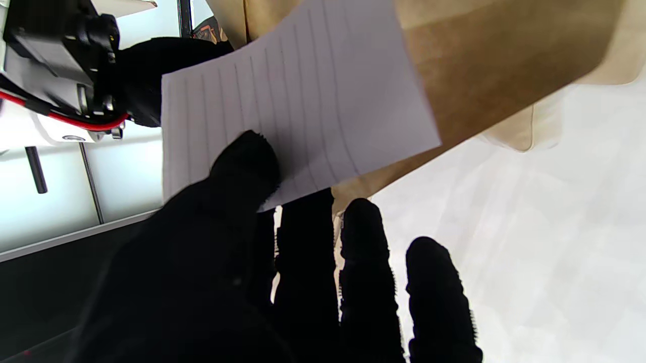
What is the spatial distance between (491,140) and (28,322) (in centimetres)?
344.8

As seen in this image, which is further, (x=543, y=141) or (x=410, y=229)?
(x=410, y=229)

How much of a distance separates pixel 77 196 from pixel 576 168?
12.070 ft

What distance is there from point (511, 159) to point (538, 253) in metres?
0.14

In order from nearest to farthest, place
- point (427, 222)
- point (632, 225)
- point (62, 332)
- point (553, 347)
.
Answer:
point (632, 225), point (553, 347), point (427, 222), point (62, 332)

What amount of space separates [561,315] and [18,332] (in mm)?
3429

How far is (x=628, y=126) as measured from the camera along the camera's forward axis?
1.007 feet

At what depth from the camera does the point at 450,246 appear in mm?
496

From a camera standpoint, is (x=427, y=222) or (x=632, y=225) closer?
(x=632, y=225)

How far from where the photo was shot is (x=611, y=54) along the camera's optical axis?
311 millimetres

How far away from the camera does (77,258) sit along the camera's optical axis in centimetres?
277.0

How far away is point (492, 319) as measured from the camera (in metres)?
0.45

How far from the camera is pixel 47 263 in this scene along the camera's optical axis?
8.416 ft

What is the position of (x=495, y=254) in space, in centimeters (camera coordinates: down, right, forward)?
(10.8, 29.2, 43.7)

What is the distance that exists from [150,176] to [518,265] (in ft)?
11.86

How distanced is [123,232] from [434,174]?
3694 millimetres

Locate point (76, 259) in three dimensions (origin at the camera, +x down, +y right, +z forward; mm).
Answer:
(739, -2388, 2758)

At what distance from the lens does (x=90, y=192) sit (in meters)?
2.86

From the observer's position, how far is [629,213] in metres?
0.31

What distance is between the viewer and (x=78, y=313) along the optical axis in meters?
2.52

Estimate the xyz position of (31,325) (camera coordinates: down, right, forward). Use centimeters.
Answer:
(116.7, -235.9, 225.5)

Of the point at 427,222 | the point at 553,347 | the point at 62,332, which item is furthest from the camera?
the point at 62,332

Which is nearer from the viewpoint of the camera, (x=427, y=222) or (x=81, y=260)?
(x=427, y=222)
